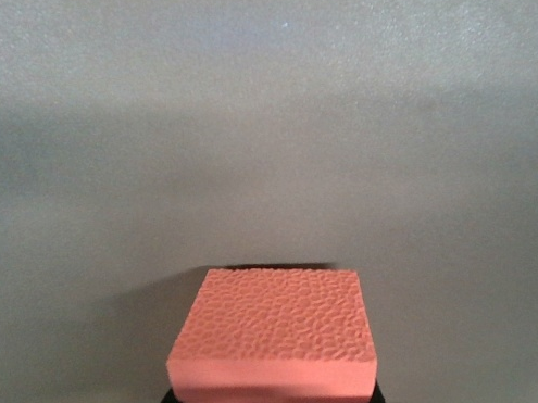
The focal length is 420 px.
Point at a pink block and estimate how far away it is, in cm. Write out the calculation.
Location: (273, 362)
Endpoints: (170, 379), (374, 379)
Size in pixels = 374 - 170 = 204 px
Actual size ~ 5.8 cm
Distance = focal length * actual size / size in pixels = 420 * 5.8 / 204 = 11.9 cm
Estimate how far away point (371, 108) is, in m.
0.160
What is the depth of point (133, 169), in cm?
15.7
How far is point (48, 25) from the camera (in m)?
0.138
